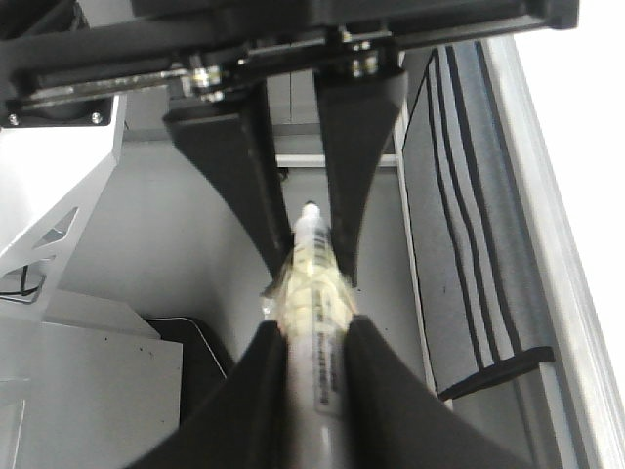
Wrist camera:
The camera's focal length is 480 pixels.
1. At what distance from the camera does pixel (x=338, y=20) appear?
Approx. 109 mm.
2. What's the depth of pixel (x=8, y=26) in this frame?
Approx. 124 mm.
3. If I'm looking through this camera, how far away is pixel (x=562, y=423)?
Approx. 353 mm.
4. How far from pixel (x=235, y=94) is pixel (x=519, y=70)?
Approx. 289 mm.
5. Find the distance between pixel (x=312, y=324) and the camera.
Approx. 113 mm.
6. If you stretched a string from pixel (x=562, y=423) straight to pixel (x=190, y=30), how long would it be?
Approx. 372 mm.
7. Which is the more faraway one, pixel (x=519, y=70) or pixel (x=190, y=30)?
Pixel (x=519, y=70).
